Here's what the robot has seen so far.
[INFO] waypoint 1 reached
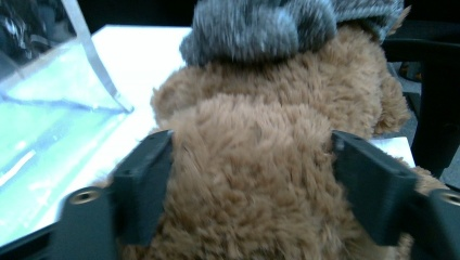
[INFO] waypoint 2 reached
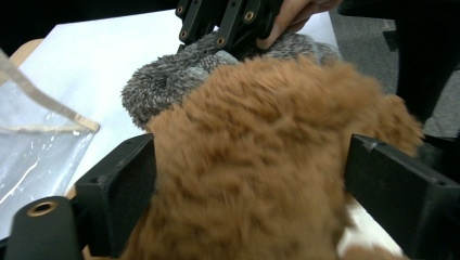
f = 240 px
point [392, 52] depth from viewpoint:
115.0 cm
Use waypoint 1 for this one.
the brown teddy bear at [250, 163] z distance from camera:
8.1 cm
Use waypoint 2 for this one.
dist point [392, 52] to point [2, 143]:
143.8 cm
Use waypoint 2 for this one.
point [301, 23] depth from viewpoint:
20.0 cm
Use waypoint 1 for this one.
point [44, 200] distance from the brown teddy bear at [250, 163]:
22.1 cm
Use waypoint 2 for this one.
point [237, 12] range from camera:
15.9 cm
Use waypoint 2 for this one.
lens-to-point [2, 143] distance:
29.0 cm
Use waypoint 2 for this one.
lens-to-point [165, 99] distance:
15.0 cm
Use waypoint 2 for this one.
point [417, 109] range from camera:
41.4 cm
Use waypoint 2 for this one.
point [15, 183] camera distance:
25.1 cm
